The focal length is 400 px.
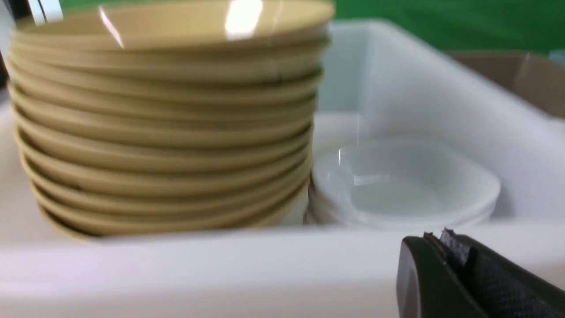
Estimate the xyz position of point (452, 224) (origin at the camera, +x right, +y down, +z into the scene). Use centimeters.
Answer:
(10.9, 4.2, 25.5)

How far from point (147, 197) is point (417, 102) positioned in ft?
1.038

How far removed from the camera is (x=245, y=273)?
0.155m

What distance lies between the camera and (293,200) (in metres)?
0.287

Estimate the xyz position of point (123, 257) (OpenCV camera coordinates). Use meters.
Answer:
(-0.064, 0.040, 0.163)

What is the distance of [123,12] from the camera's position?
0.370 meters

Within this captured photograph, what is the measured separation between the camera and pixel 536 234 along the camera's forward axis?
0.160 meters

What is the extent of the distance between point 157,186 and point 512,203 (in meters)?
0.233

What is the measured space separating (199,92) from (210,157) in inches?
1.44

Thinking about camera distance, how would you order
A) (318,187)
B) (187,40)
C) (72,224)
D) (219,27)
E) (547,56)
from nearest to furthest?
(187,40) < (72,224) < (318,187) < (219,27) < (547,56)

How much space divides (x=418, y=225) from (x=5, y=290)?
21.9 cm

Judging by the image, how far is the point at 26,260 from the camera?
0.165 metres

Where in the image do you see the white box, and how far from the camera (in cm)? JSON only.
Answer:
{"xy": [220, 269], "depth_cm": 15.7}

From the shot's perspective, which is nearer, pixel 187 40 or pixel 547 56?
pixel 187 40

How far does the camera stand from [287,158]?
267 mm

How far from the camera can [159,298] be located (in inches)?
6.06

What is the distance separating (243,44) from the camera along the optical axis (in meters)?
0.216

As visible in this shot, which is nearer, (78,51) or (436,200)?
(78,51)
